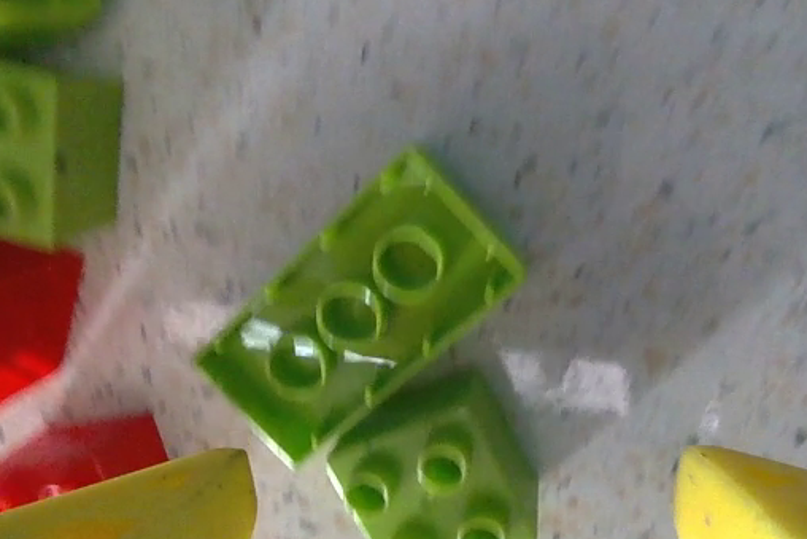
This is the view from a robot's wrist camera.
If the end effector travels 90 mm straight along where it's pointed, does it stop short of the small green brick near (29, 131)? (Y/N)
N

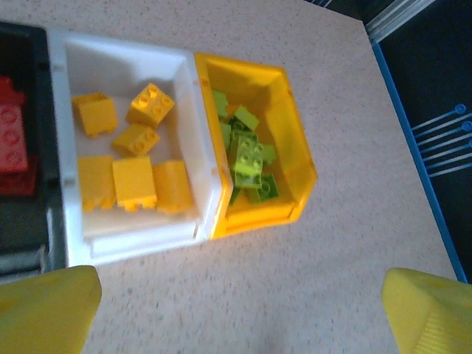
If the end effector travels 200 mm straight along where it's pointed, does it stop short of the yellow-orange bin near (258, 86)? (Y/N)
Y

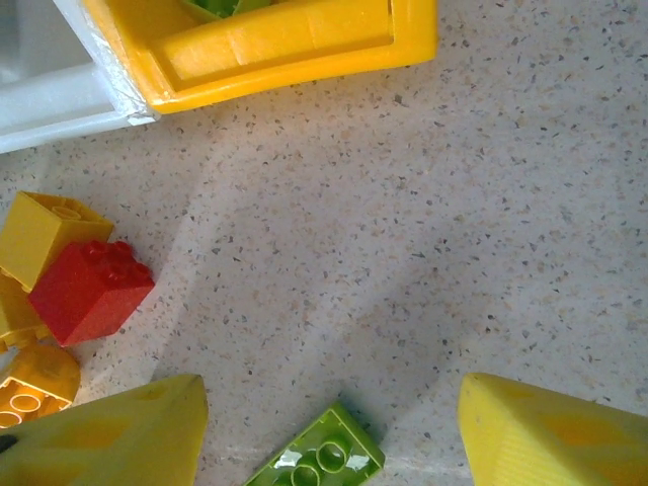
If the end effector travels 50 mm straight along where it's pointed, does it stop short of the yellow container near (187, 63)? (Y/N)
Y

